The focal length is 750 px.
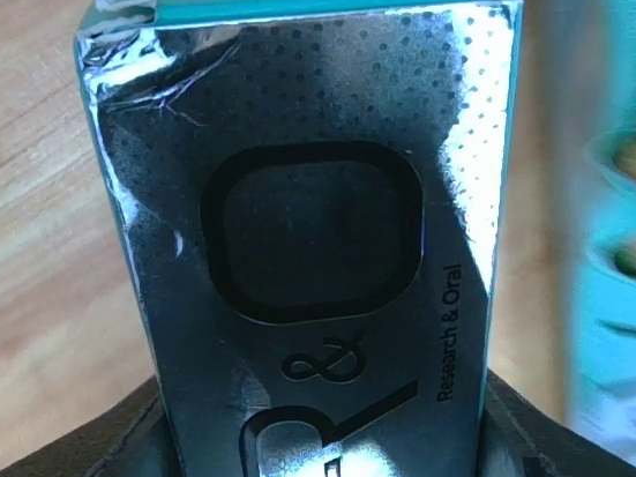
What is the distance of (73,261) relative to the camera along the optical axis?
19.3 cm

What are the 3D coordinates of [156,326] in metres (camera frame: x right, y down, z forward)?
(-0.020, 0.011, 0.094)

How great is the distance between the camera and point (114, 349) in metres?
0.205

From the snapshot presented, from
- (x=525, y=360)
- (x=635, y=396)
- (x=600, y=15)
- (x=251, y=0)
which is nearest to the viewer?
(x=251, y=0)

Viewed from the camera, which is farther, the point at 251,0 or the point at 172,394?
the point at 172,394

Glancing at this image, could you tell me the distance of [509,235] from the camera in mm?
207

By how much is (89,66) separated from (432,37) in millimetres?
35

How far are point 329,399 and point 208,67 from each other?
48 millimetres

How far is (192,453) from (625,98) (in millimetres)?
114

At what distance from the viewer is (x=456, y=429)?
0.107m

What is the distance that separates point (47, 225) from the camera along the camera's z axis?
0.619 ft

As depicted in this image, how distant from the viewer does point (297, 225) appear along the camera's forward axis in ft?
0.285

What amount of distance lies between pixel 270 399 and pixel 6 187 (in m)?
0.113

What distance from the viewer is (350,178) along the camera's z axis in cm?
8.4

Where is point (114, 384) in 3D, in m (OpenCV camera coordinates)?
(-0.057, 0.041, 0.209)

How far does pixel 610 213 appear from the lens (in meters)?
0.171

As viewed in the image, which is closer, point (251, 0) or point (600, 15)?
point (251, 0)
